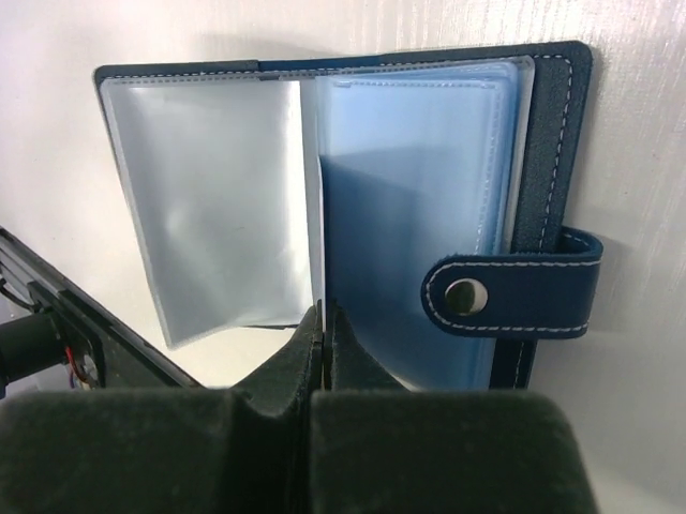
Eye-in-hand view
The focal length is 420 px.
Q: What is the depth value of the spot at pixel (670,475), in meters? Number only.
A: 0.108
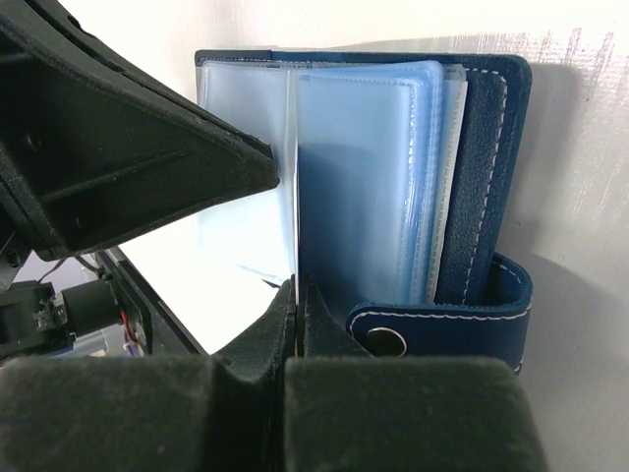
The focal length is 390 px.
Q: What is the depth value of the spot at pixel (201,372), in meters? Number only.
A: 0.035
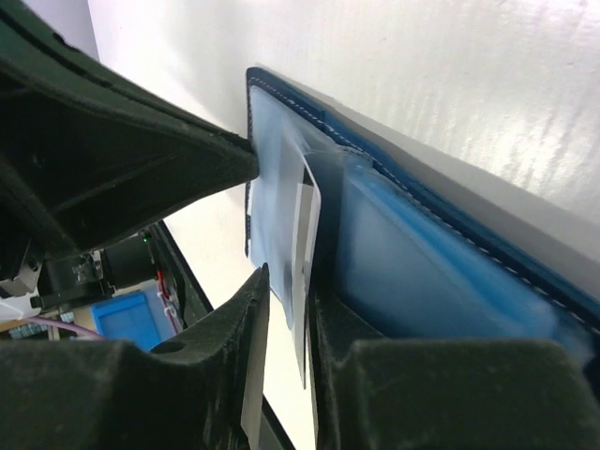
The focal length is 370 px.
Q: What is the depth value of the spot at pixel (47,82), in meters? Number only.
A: 0.107
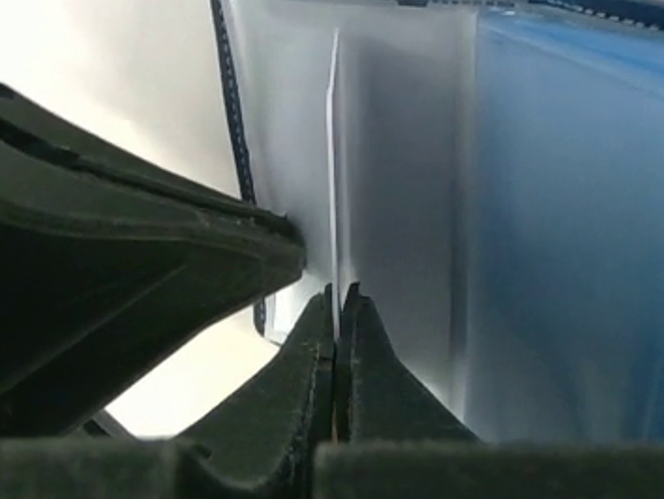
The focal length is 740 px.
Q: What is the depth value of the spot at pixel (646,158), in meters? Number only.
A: 0.101
